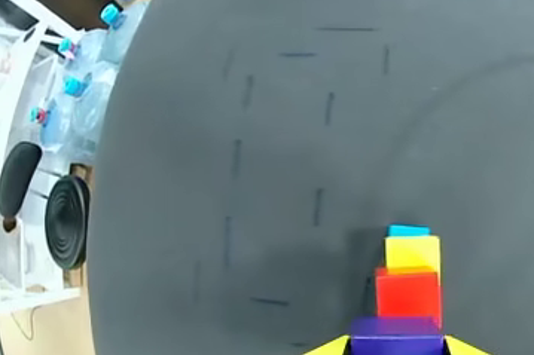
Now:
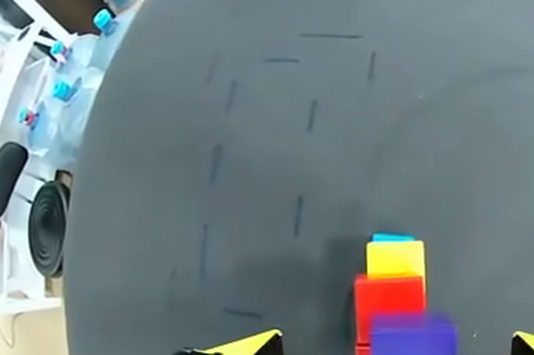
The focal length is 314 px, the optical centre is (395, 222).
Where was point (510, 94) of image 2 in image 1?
[524, 85]
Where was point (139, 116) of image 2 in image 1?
[155, 113]
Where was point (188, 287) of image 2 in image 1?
[212, 277]
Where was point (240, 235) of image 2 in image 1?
[262, 227]
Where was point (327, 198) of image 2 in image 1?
[346, 190]
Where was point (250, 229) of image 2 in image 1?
[272, 221]
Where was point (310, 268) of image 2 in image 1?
[330, 257]
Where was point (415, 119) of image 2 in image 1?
[430, 111]
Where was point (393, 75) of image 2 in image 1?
[408, 67]
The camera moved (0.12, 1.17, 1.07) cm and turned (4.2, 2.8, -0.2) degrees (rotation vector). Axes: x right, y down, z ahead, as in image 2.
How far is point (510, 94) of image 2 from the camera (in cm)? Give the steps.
Same point in image 1: (524, 85)
Lens distortion: too large to triangulate
Estimated depth ≈ 28.5 cm
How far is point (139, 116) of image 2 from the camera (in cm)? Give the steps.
Same point in image 1: (155, 113)
Lens distortion: too large to triangulate
Estimated depth ≈ 23.4 cm
